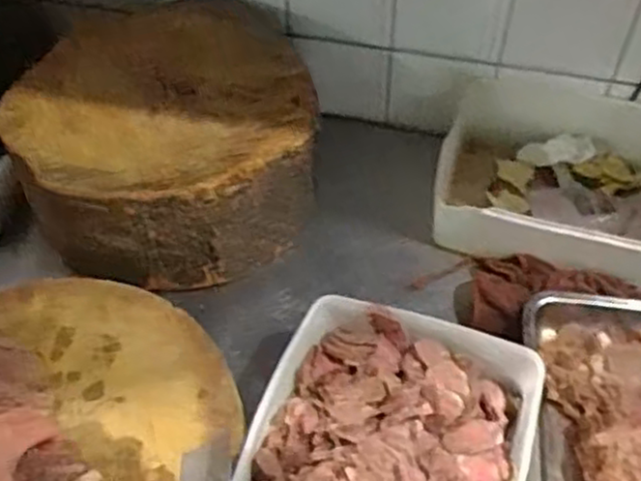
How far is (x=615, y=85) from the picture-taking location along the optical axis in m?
0.999

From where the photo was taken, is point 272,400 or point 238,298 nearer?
point 272,400

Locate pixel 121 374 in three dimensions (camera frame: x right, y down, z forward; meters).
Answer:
(-0.209, 0.140, 0.766)

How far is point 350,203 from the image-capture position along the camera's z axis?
4.077ft

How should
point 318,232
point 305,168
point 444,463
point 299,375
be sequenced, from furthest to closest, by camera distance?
point 318,232 → point 305,168 → point 299,375 → point 444,463

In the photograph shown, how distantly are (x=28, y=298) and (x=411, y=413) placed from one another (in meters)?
0.447

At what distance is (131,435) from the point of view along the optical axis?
729mm

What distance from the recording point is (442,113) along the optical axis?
3.608 feet

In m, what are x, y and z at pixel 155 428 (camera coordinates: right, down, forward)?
(-0.166, 0.188, 0.730)

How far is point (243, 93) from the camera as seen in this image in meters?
0.913

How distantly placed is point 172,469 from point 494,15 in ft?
2.222

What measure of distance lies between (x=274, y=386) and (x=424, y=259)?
1.023ft

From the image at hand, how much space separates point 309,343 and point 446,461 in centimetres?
19.8

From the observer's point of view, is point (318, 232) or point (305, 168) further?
point (318, 232)

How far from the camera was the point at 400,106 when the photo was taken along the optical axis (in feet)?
3.663

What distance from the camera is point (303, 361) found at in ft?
2.637

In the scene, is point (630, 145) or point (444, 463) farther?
point (630, 145)

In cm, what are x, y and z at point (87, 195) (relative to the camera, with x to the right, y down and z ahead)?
(-26.2, -5.0, 82.8)

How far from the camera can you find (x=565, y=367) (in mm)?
824

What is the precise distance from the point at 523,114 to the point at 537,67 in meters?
0.076

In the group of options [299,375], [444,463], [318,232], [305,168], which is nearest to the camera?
[444,463]

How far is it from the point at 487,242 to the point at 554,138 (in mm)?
205

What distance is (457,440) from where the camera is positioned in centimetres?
70.6
